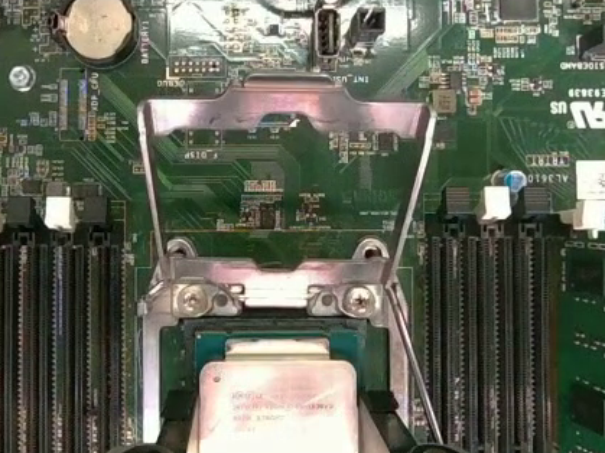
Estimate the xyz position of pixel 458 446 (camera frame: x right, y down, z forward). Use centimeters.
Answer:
(4.4, 6.2, 17.0)

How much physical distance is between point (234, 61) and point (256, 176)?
0.034 metres

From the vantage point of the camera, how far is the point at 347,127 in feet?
0.548

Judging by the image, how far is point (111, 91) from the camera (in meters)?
0.161

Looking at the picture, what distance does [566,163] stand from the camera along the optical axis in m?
0.173

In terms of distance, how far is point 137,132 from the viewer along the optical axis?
0.532 ft

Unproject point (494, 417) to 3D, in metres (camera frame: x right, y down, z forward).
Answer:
(0.054, 0.054, 0.170)

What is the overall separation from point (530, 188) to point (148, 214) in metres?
0.105

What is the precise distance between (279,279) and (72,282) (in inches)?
2.32

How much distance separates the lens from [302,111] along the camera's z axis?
16.4 centimetres

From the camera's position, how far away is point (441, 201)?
0.534 feet

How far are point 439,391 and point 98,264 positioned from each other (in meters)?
0.103

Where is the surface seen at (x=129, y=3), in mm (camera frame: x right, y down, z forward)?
(-50, -65, 158)

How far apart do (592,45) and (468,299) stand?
81 mm

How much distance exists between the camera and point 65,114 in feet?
0.526

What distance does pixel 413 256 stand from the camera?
16.9 centimetres

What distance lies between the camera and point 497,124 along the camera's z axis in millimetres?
171

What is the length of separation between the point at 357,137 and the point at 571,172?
6.3cm
